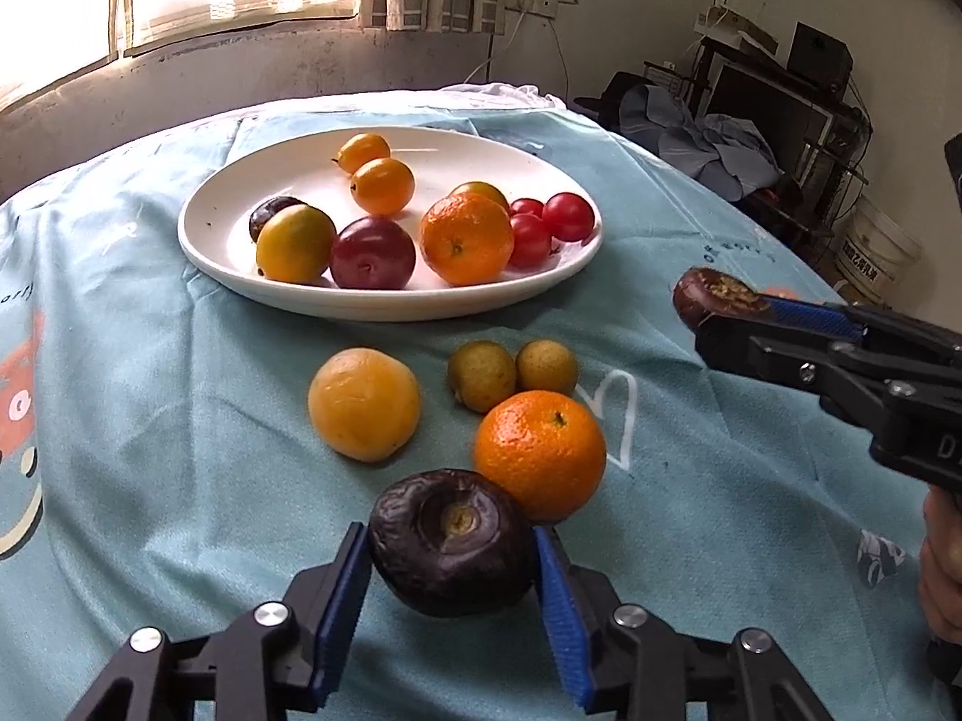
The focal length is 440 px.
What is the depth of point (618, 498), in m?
0.154
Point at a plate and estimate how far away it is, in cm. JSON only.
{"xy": [297, 166], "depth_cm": 27.5}
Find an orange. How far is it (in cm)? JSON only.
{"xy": [538, 446], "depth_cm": 12.9}
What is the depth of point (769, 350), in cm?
10.0
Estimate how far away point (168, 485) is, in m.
0.133
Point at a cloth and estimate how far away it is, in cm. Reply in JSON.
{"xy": [107, 410], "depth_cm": 14.1}
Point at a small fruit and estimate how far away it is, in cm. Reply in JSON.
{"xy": [364, 397], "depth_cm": 13.6}
